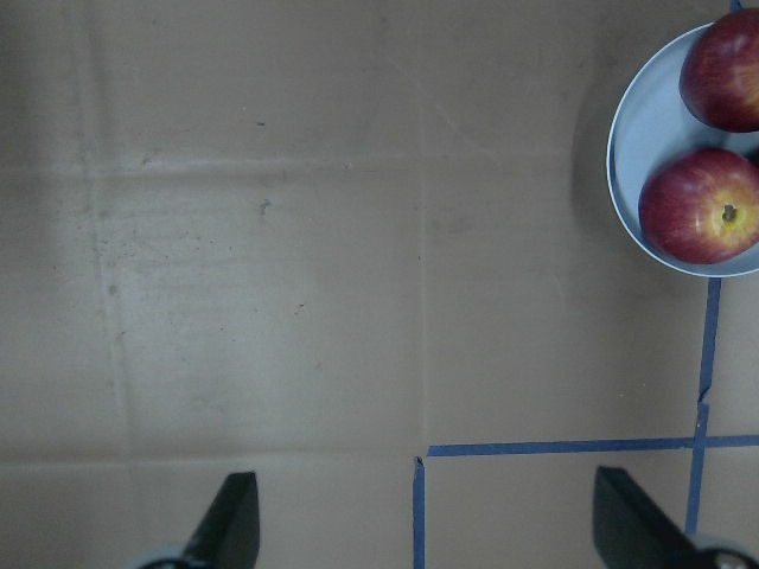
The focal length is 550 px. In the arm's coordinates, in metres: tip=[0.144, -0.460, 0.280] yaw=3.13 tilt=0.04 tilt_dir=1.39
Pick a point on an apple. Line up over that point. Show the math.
Apple: at (700, 202)
Where the gripper would land: (400, 311)
Gap right in the image ~ 0.194 m
Gap up in the image ~ 0.081 m
Image right, in the arm's axes = (cos(yaw), sin(yaw)) = (cos(3.13), sin(3.13)) = (-1.000, 0.012)
Image up, in the arm's axes = (-sin(yaw), cos(yaw)) = (-0.012, -1.000)
Move = gap right * image right + gap up * image up = 0.194 * (-1.000, 0.012) + 0.081 * (-0.012, -1.000) = (-0.195, -0.079) m
Goal = tip + move = (0.144, -0.460) + (-0.195, -0.079) = (-0.051, -0.539) m
Distance to move = sqrt((-0.195)**2 + (-0.079)**2) = 0.210 m
Lined up already (within 0.02 m)? 0.210 >= 0.02, so no
